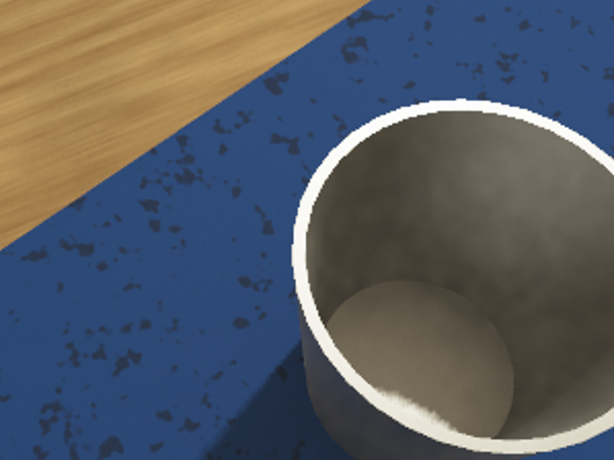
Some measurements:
Question: Tell me the distance from the camera to the cup at 477,290. Give it in m.
Answer: about 0.351 metres

Question: Check if pixel 44,138 is closer to camera than pixel 442,130.
Answer: no

Question: Based on this photo, what's the distance between the cup at 477,290 and pixel 573,356 (m)?
Answer: about 0.044 metres

Question: In this picture, how far from the camera is pixel 120,456 (m)?
Answer: about 0.324 metres

